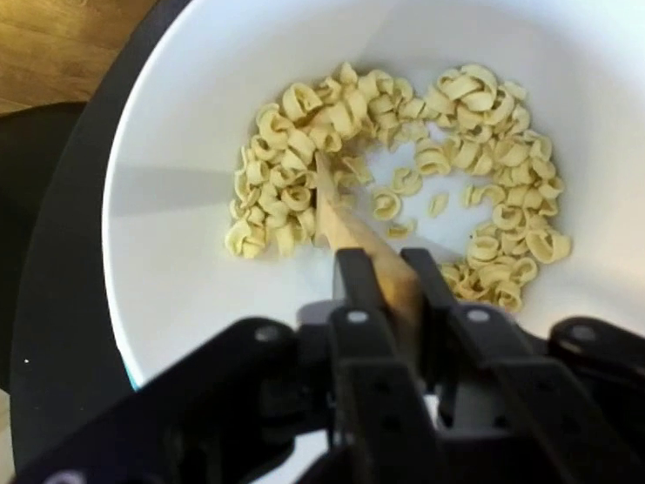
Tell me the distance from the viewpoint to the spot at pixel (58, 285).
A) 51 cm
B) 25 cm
A
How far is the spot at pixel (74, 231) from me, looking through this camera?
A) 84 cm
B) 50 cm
B
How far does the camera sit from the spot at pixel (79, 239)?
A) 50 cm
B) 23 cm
A
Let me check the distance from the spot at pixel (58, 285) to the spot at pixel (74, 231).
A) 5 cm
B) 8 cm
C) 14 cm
A
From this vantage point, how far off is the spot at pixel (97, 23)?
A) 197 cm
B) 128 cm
B
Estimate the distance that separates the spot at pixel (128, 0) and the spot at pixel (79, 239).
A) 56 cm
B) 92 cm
B
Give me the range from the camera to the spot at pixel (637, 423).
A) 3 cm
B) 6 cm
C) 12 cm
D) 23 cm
C
